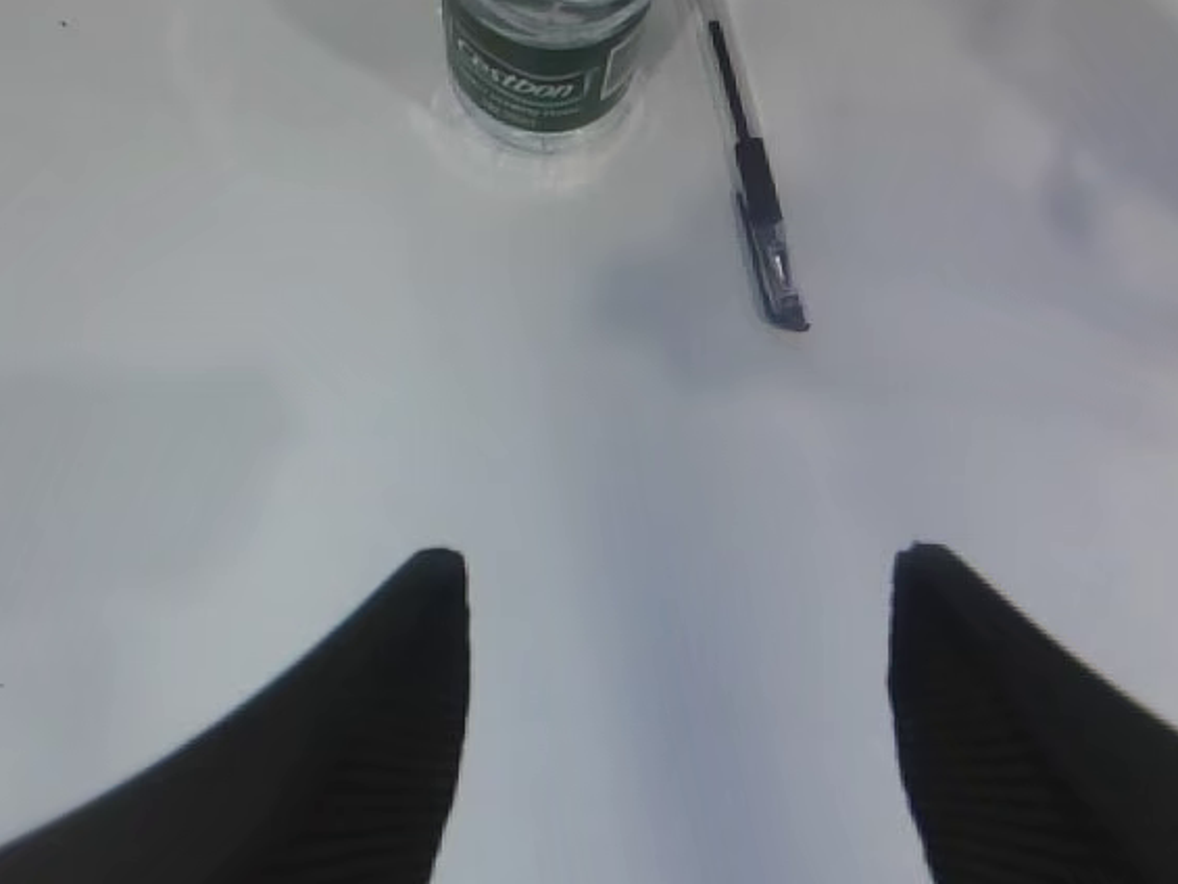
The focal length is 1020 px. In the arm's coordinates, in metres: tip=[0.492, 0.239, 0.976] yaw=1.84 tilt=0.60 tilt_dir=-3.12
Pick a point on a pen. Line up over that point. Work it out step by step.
Pen: pixel (753, 180)
Spot straight below the gripper: (564, 587)
Offset right in the image ≈ 0.059 m
Offset up in the image ≈ 0.134 m
Image right, in the arm's axes = (cos(yaw), sin(yaw)) = (cos(1.84), sin(1.84)) = (-0.266, 0.964)
Image up, in the arm's axes = (-sin(yaw), cos(yaw)) = (-0.964, -0.266)
Move = offset right × image right + offset up × image up = 0.059 × (-0.266, 0.964) + 0.134 × (-0.964, -0.266) = (-0.145, 0.021) m
New position = tip + move = (0.492, 0.239) + (-0.145, 0.021) = (0.347, 0.260) m
Length of the move = √((-0.145)² + 0.021²) = 0.147 m
Lined up already (within 0.02 m)? 0.147 ≥ 0.02, so no
